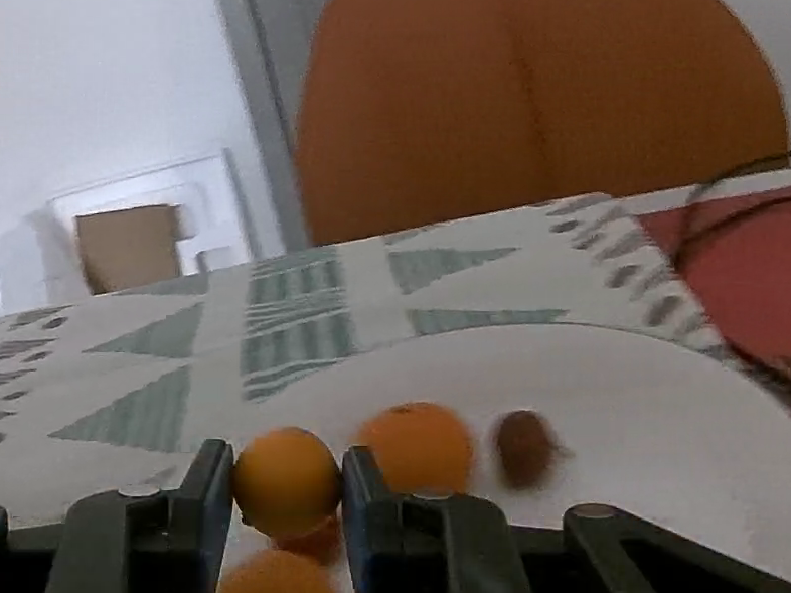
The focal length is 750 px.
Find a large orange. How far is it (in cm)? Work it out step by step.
Pixel: (284, 479)
Opposite edges: (261, 434), (310, 531)
Apparent span = √((310 − 261)² + (531 − 434)²) = 109 px
Real span ≈ 1.9 cm
Depth = focal length × real span ÷ apparent span = 750 × 1.9 ÷ 109 = 13.1 cm
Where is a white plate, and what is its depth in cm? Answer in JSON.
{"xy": [664, 434], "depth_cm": 22.0}
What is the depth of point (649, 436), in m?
0.22
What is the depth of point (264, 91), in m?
1.63
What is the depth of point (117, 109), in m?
1.67
